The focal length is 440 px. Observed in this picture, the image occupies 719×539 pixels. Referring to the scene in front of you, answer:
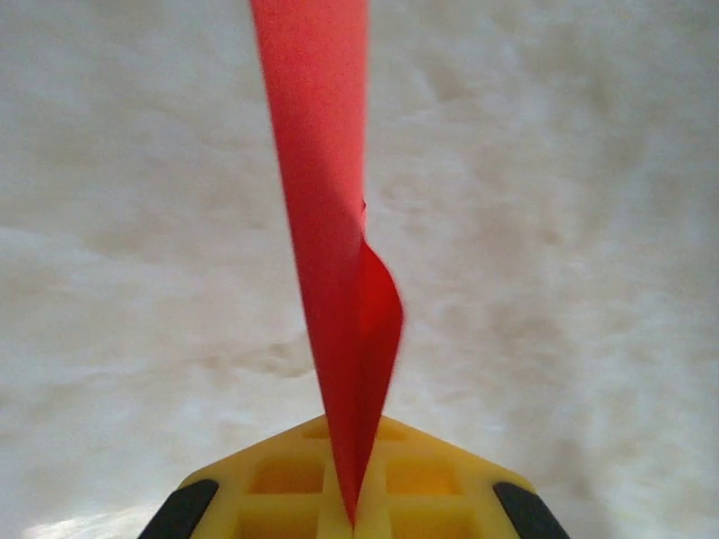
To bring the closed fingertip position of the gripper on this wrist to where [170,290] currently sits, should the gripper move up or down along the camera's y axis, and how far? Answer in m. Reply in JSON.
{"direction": "up", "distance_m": 0.026}

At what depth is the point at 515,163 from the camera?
12.73 inches

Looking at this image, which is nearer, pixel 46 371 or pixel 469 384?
pixel 46 371

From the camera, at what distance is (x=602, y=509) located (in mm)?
382

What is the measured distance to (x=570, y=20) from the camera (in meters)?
0.346

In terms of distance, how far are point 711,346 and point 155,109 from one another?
1.822 feet

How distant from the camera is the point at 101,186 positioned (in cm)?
20.5

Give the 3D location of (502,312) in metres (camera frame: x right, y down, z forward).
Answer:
(0.110, 0.029, 0.321)

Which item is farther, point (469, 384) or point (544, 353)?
point (544, 353)

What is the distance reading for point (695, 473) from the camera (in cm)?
45.1

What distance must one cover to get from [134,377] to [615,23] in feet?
1.478

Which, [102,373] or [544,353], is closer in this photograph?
[102,373]

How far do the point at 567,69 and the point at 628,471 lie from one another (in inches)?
13.99

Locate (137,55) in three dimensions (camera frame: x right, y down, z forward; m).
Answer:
(-0.103, -0.105, 0.210)

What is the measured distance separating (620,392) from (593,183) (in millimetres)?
186

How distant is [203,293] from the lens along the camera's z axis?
0.227 metres

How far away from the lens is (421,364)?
11.41 inches

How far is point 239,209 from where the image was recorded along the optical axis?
9.22 inches

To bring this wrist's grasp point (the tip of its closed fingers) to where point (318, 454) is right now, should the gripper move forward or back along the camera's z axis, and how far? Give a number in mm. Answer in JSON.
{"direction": "back", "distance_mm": 22}

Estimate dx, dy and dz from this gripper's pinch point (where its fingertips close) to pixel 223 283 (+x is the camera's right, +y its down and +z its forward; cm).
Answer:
(-6.8, -2.9, 13.7)

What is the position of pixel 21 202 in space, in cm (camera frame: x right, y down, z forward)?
(-14.4, -3.1, 19.1)

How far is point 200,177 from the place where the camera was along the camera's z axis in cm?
22.5

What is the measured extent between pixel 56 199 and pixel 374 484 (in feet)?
0.660

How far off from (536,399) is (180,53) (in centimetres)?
33.1

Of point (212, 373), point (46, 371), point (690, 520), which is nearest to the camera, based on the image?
point (46, 371)

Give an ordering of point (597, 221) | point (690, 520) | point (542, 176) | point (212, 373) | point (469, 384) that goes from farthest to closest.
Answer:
point (690, 520), point (597, 221), point (542, 176), point (469, 384), point (212, 373)

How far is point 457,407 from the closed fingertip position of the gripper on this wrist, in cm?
23.0
